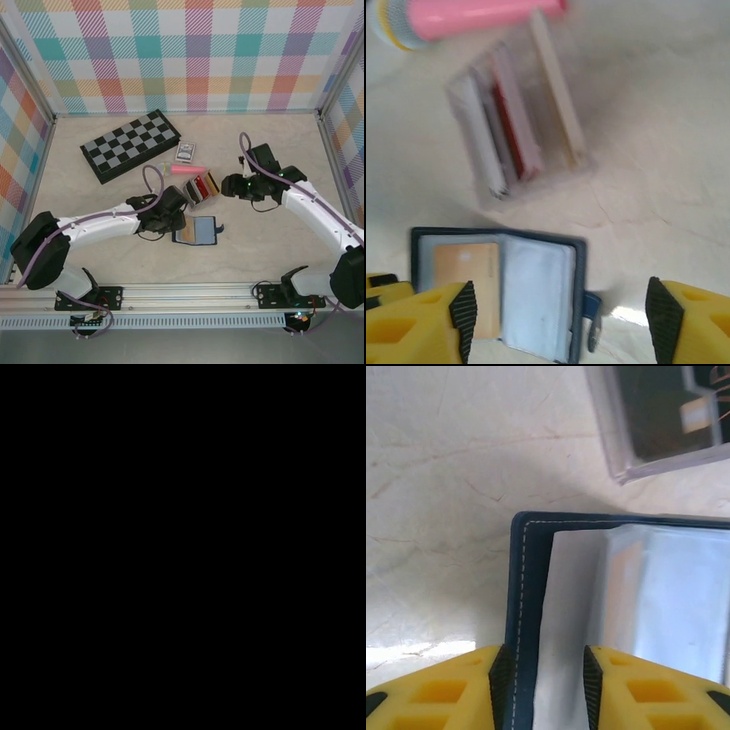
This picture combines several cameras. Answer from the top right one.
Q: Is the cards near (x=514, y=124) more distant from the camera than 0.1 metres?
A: yes
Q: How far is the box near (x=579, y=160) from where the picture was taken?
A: Around 18 centimetres.
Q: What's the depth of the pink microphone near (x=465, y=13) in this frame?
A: Roughly 25 centimetres from the viewpoint.
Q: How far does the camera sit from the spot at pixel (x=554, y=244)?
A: It's 25 centimetres away.
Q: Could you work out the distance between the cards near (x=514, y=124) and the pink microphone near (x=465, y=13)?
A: It comes to 13 centimetres.
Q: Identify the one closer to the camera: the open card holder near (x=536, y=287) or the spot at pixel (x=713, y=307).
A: Pretty sure it's the spot at pixel (x=713, y=307).
